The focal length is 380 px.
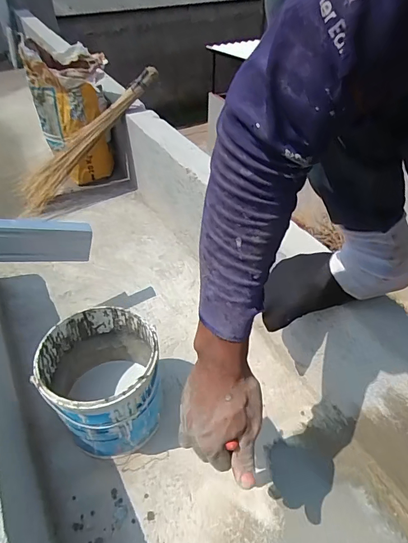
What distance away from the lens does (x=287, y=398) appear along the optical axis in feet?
2.363

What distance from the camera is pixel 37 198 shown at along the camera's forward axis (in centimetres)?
106.5

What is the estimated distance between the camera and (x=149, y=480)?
0.610 m

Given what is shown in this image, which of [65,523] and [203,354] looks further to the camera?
[65,523]

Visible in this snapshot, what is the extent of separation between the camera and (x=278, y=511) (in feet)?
1.906

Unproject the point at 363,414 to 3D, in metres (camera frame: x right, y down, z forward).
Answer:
(0.258, 0.232, 0.613)

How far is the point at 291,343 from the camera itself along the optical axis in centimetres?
74.4

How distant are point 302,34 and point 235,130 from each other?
0.077 meters

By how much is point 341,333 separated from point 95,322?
0.407m

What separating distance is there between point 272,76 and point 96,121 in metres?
0.934

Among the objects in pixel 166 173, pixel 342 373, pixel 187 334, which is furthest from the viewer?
pixel 166 173

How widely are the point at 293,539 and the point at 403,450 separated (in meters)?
0.209

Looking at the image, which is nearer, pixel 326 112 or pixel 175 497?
pixel 326 112

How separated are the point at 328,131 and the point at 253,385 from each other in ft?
0.832

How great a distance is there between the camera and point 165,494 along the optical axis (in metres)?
0.597

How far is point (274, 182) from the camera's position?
0.979ft

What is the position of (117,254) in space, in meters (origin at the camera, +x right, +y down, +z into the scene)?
(-0.227, -0.045, 0.997)

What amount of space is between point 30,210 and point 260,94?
39.50 inches

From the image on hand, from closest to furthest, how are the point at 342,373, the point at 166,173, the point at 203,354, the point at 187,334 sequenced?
the point at 203,354, the point at 342,373, the point at 187,334, the point at 166,173

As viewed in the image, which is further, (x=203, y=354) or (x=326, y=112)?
(x=203, y=354)

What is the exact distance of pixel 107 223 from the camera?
109.4 cm

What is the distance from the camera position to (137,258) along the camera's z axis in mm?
992

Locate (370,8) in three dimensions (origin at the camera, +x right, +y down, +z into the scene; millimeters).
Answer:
(80, -127, 183)
